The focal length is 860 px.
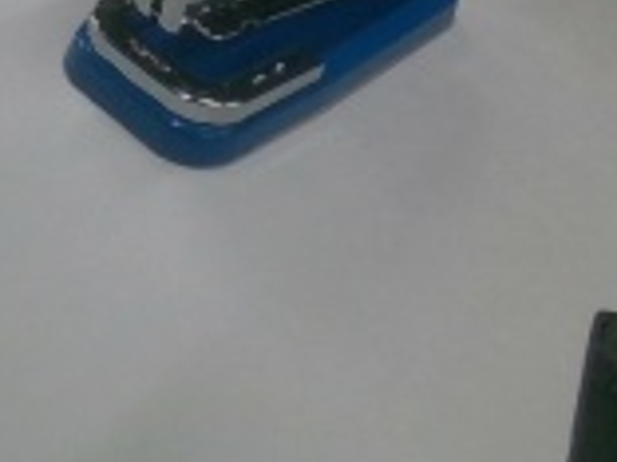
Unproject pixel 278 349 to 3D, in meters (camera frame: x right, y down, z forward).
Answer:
(-0.007, 0.026, 0.188)

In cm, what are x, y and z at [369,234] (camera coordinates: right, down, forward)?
(1.4, 0.1, 22.3)

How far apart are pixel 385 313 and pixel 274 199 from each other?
41mm

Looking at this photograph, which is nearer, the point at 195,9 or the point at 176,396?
the point at 176,396

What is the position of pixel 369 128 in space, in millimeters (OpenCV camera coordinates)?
(16, -28, 253)

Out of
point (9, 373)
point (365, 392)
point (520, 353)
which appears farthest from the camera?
point (520, 353)

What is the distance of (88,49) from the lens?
0.224 m

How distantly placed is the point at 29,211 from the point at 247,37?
0.254 ft

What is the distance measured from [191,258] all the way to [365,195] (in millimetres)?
55

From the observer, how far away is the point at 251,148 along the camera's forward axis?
0.227 metres

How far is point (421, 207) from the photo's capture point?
0.774 feet

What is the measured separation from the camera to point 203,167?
0.721ft

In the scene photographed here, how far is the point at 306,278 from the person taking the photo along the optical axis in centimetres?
20.5

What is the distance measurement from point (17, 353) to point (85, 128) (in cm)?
7.3

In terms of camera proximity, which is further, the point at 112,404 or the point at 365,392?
the point at 365,392

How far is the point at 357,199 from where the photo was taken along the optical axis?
23.1cm

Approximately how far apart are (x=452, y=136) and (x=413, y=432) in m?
0.106

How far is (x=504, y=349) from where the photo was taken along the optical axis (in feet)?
0.689

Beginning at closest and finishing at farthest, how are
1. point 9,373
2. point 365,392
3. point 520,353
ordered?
point 9,373 < point 365,392 < point 520,353

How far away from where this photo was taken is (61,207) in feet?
0.643

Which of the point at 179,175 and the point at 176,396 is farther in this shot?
the point at 179,175

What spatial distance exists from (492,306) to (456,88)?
87 mm

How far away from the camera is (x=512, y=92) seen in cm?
28.7
